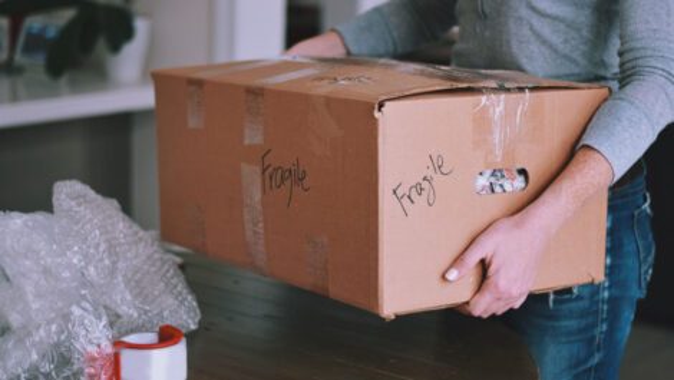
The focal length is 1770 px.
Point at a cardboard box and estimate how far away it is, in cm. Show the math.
Location: (364, 171)
Opposite edges: (162, 162), (605, 197)
Size in the image = sqrt((605 - 162)^2 + (197 - 162)^2) = 444 px
Actual size ≈ 62.0 cm
Depth = focal length * actual size / size in the image = 1770 * 62.0 / 444 = 247.2 cm
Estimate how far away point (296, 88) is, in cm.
248.2
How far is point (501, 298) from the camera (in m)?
2.479
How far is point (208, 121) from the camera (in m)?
2.668
